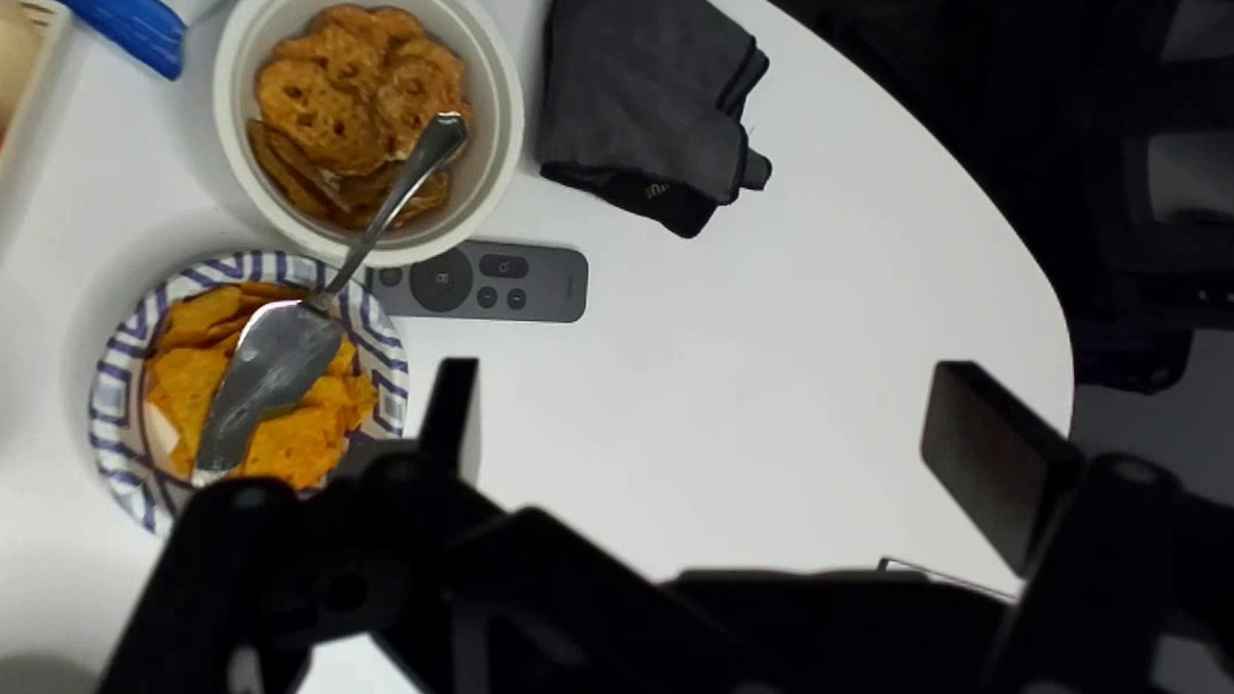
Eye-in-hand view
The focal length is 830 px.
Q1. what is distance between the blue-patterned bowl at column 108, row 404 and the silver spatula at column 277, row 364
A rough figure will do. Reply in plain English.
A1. A string stretched from the blue-patterned bowl at column 108, row 404 to the silver spatula at column 277, row 364 would measure 8 cm.

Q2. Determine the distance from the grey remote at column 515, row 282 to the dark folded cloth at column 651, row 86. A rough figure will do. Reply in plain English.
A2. The grey remote at column 515, row 282 and the dark folded cloth at column 651, row 86 sit about 15 cm from each other.

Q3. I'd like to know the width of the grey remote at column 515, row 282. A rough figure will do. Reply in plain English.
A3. The grey remote at column 515, row 282 is roughly 5 cm across.

